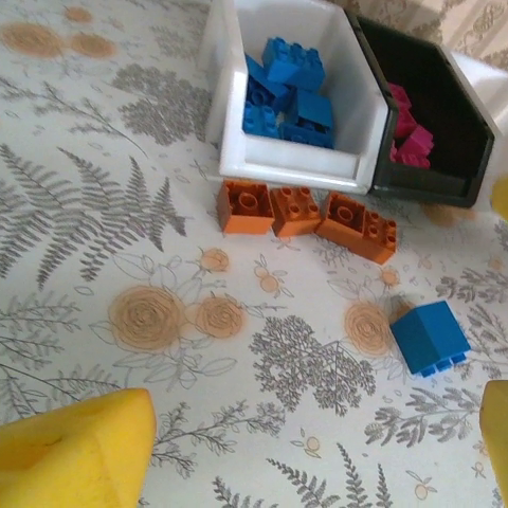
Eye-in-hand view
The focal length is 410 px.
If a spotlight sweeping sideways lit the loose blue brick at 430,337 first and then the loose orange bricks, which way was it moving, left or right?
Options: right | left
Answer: left
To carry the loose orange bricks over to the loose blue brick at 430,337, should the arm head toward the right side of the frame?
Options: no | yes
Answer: yes
